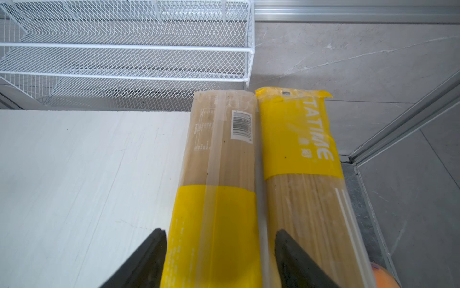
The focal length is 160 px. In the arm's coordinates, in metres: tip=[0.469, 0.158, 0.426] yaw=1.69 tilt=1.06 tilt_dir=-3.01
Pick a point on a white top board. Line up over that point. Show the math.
White top board: at (87, 174)
Spot straight below the gripper: (219, 241)
Error right in the image ≈ -0.155 m
Error up in the image ≈ 0.068 m
Image right, in the arm's axes = (cos(yaw), sin(yaw)) = (cos(1.69), sin(1.69)) = (-0.119, 0.993)
Image up, in the arm's axes = (-sin(yaw), cos(yaw)) = (-0.993, -0.119)
Move = error right · image right + error up · image up = -0.155 · (-0.119, 0.993) + 0.068 · (-0.993, -0.119) = (-0.049, -0.162) m
New position = tip + move = (0.469, 0.158) + (-0.049, -0.162) = (0.420, -0.004) m
Length of the move = √((-0.049)² + (-0.162)²) = 0.169 m
Lined up already (within 0.02 m)? 0.169 ≥ 0.02, so no
